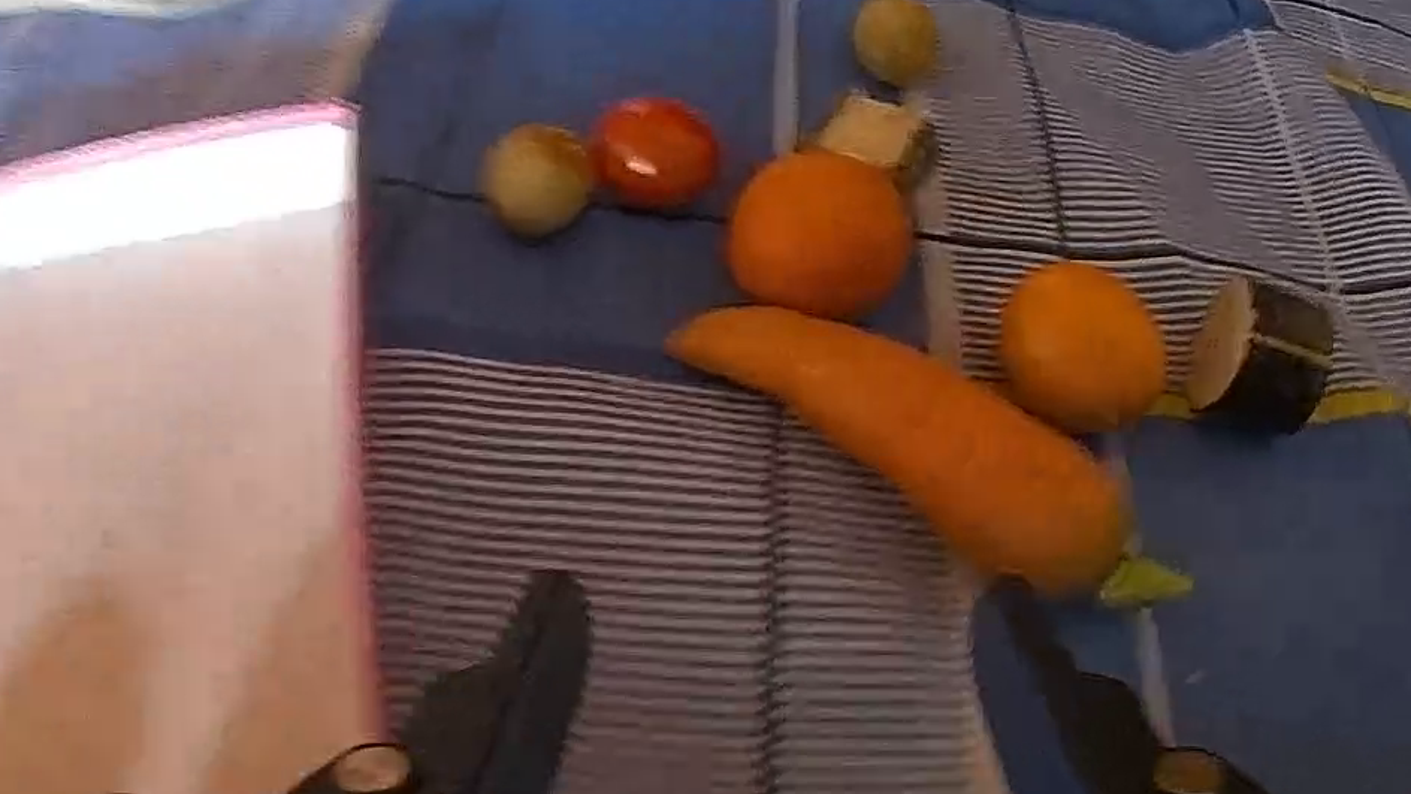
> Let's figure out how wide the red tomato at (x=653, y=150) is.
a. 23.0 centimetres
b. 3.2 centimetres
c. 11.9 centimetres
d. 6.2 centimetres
b
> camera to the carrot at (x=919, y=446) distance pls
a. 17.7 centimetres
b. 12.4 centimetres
a
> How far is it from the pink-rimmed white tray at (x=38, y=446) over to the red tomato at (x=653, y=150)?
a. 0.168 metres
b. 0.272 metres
a
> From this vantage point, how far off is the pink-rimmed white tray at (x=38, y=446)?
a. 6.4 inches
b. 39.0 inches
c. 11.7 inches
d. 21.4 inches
a
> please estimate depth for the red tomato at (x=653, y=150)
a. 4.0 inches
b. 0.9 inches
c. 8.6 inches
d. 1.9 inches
c
